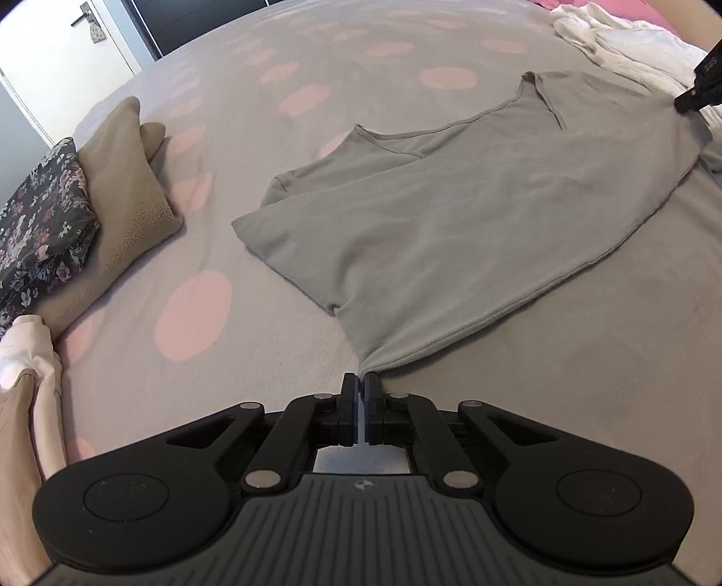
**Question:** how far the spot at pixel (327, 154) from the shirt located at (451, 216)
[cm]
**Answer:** ~14.4 cm

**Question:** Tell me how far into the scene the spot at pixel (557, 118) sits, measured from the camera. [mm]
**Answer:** Maybe 276 mm.

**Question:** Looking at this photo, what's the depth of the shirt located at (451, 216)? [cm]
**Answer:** That's 22.3 cm.

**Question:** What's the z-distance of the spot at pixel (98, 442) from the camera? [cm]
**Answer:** Approximately 19.7 cm.

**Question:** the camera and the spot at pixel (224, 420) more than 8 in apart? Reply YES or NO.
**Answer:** NO.

